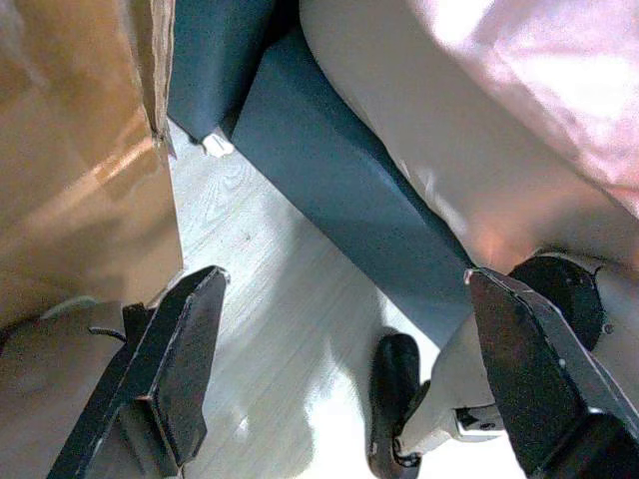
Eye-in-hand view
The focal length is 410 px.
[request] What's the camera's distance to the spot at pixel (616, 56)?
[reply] 7.5 in
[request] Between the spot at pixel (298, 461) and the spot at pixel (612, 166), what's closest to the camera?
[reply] the spot at pixel (612, 166)
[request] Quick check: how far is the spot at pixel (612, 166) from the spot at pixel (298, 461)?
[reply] 19.7 in
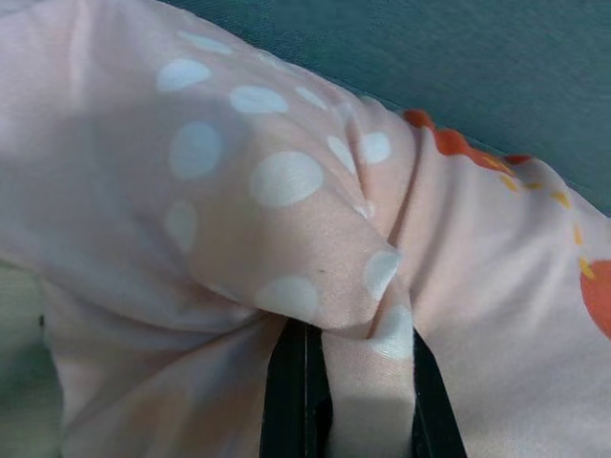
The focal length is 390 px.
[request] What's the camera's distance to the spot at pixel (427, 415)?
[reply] 2.6 in
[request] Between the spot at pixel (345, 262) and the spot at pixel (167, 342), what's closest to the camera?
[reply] the spot at pixel (345, 262)
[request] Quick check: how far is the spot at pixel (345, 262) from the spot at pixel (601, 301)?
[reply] 4.3 in
